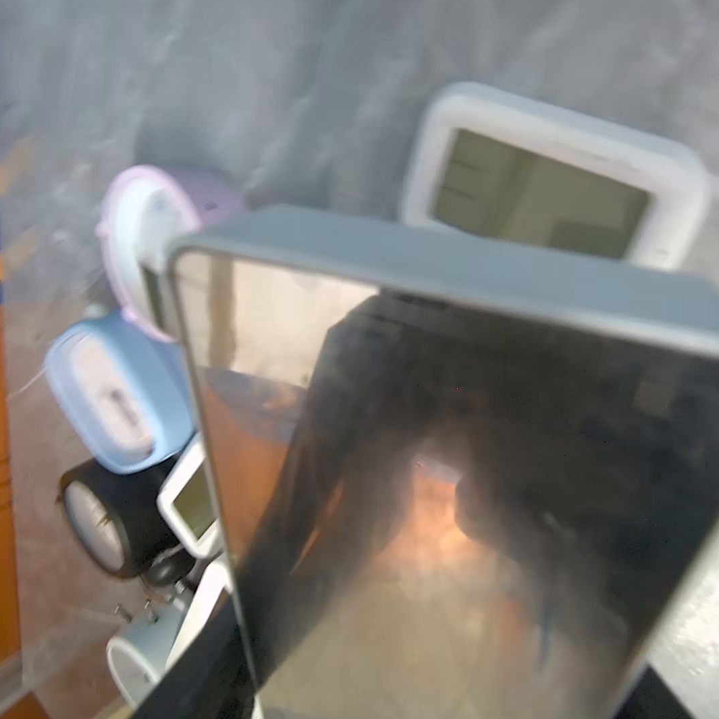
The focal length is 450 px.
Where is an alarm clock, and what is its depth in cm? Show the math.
Position in the image: (529, 171)
Edge pixels: (415, 149), (708, 201)
Size in the image = sqrt((708 - 415)^2 + (201 - 149)^2) = 298 px
Real size ≈ 9.0 cm
Distance = focal length * real size / size in the image = 450 * 9.0 / 298 = 13.6 cm
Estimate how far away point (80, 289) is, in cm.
34.6
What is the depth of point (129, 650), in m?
0.32
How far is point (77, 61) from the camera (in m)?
0.28
